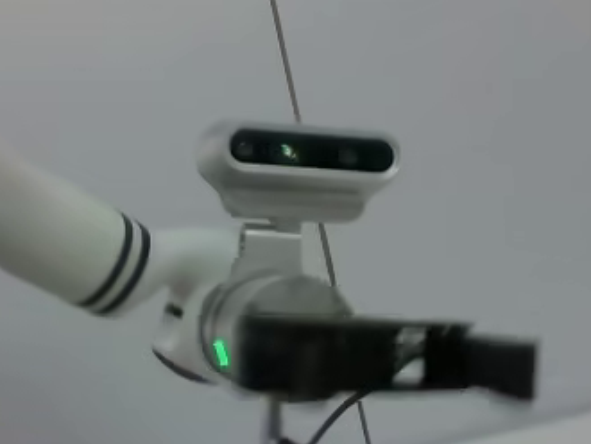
What's the camera's distance to the spot at pixel column 111, row 76? Roughly is fine. Approximately 87 centimeters.
How far does the spot at pixel column 47, row 90 lie from the point of view of this shot? Roughly is fine. Approximately 86 centimeters.
What's nearer the camera in this picture, the spot at pixel column 421, row 49 or the spot at pixel column 153, row 274? The spot at pixel column 153, row 274.
Depth estimate for the spot at pixel column 38, row 260, please. Roughly is fine. Approximately 54 centimeters.
Does the spot at pixel column 443, row 226 fall at a range of less than 40 centimeters from the camera? Nope.
Compute the depth of the spot at pixel column 110, row 153 in camera coordinates. Roughly is fine. Approximately 87 centimeters.
how far apart the spot at pixel column 111, row 76 and the spot at pixel column 443, row 226
Roughly is fine. Approximately 29 centimeters.
